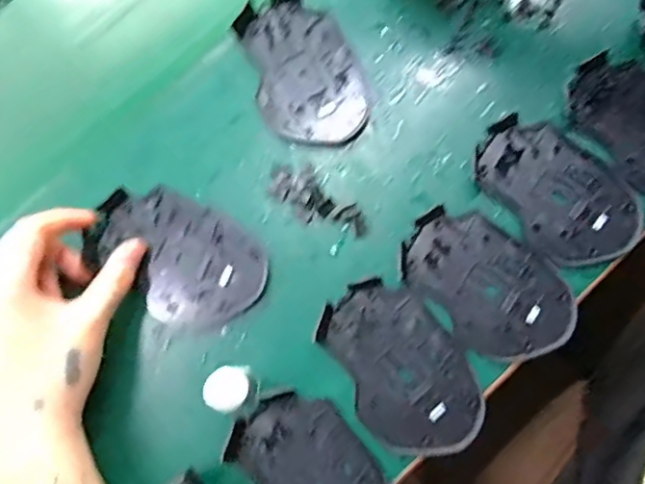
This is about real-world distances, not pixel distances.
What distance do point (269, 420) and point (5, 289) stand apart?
6.66 inches

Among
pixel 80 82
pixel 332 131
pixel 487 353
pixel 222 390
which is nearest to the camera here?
pixel 222 390

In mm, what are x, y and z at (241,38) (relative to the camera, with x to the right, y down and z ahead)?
(-57, -144, 400)

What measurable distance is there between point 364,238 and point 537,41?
0.191 metres

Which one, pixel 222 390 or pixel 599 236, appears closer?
pixel 222 390

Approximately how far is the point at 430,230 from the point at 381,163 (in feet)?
0.195

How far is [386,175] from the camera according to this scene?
1.237ft

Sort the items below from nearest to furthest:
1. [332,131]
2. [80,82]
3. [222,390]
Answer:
[222,390], [332,131], [80,82]

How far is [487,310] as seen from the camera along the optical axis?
346 mm

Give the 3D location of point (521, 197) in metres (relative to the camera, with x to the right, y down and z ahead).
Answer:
(0.133, -0.030, 0.363)

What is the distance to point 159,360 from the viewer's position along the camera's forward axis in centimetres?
35.6

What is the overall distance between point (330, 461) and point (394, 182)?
185 mm

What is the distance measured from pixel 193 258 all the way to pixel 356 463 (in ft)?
0.548

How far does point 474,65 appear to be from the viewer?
39.0cm

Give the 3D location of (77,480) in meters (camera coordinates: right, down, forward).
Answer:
(-0.129, 0.127, 0.299)

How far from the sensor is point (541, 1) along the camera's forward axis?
0.396 metres

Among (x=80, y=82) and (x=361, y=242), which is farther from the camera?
(x=80, y=82)

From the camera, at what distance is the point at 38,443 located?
0.296 metres

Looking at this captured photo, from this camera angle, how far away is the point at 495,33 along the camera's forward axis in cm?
39.2

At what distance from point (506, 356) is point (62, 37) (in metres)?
0.945

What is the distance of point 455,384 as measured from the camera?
1.115ft

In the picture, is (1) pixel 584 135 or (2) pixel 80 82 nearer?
(1) pixel 584 135

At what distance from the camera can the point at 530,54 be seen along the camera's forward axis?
38.9 cm
